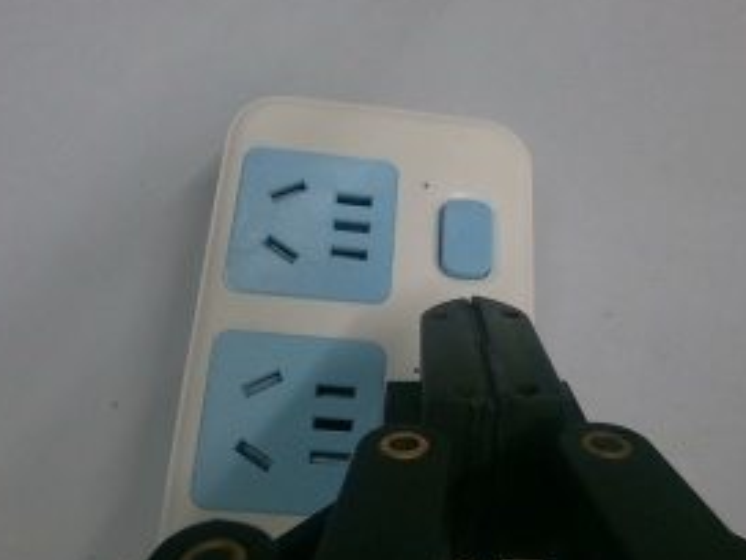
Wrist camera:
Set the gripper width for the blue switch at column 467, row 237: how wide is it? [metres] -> About 0.012 metres
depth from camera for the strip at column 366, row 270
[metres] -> About 0.126 metres
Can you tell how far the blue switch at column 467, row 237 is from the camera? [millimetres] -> About 131 millimetres
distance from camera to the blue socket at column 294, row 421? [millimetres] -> About 115 millimetres
